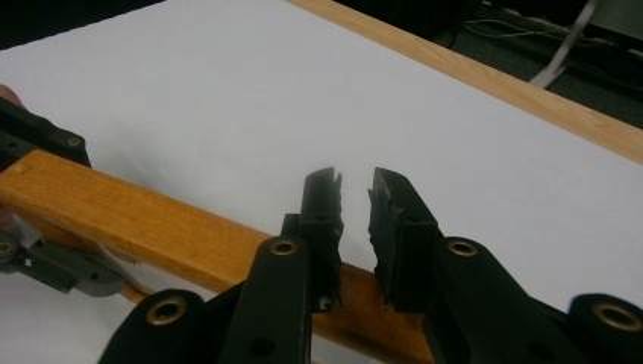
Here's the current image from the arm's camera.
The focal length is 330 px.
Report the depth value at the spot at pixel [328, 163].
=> Around 0.290 m.
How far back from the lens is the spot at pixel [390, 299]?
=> Around 0.084 m.
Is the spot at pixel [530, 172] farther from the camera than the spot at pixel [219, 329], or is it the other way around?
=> The spot at pixel [530, 172].
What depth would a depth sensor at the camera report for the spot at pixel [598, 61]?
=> Around 1.626 m.
